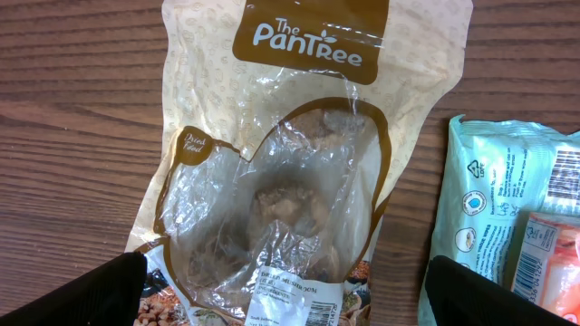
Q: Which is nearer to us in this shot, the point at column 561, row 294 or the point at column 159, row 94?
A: point at column 561, row 294
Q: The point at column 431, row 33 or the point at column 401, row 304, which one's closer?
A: point at column 431, row 33
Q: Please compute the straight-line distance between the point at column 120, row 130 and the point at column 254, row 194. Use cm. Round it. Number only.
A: 9
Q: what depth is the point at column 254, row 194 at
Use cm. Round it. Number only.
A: 16
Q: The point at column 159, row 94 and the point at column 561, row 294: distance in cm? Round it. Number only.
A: 22
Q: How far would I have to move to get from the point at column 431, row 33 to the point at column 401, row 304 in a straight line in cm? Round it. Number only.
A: 16
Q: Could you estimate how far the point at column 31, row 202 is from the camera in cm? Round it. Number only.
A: 19
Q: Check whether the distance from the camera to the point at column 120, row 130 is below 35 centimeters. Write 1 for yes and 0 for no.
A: 1
